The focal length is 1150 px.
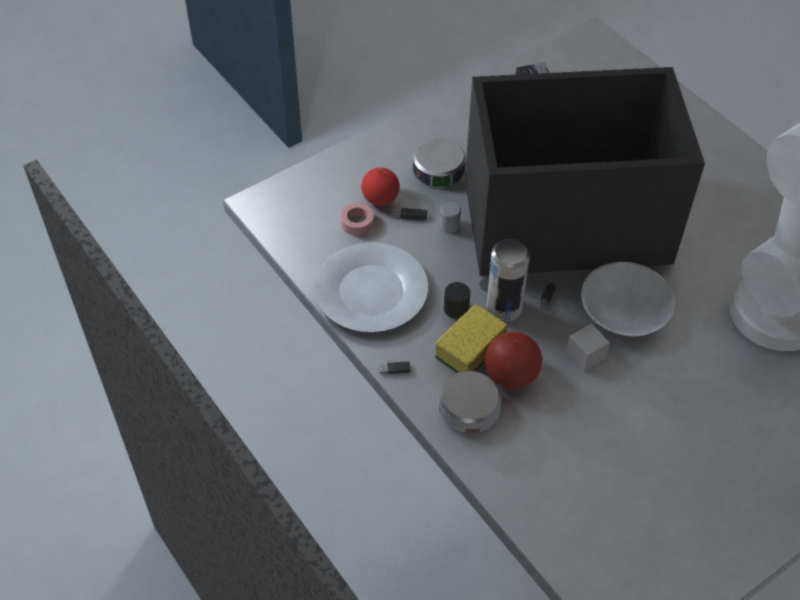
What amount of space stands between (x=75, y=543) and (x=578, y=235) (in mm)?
1322

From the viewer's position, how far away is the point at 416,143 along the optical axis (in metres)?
1.911

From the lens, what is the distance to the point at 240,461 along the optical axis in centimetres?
127.6

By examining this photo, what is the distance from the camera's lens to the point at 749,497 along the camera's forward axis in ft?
4.963

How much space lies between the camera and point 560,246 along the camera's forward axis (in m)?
1.699

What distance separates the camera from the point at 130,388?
5.606 ft

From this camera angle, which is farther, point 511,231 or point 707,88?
point 707,88

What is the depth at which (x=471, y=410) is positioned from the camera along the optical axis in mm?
1551

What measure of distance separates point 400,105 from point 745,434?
185.0 centimetres

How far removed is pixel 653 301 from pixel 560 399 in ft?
0.744

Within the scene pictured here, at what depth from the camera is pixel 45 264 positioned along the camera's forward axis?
2847 millimetres

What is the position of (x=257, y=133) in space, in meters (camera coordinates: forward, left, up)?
(3.133, 0.390, 0.456)

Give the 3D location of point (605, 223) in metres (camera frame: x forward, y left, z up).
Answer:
(1.665, -0.299, 0.111)

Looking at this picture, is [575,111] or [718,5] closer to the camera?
[575,111]

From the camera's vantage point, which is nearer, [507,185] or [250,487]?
[250,487]

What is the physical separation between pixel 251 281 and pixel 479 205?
123.0 cm

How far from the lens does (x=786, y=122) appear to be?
3.172 meters
